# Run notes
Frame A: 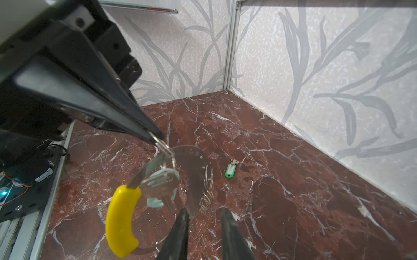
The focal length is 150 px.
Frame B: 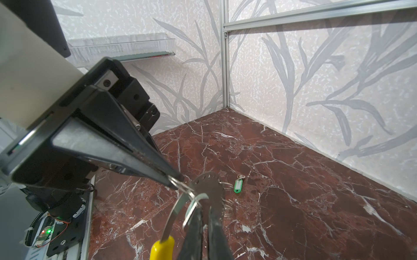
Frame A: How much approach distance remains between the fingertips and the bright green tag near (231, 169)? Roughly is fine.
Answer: 25 cm
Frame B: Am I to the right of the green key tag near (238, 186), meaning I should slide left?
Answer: no
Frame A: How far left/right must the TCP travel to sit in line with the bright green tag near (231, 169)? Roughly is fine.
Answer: 8 cm to the right
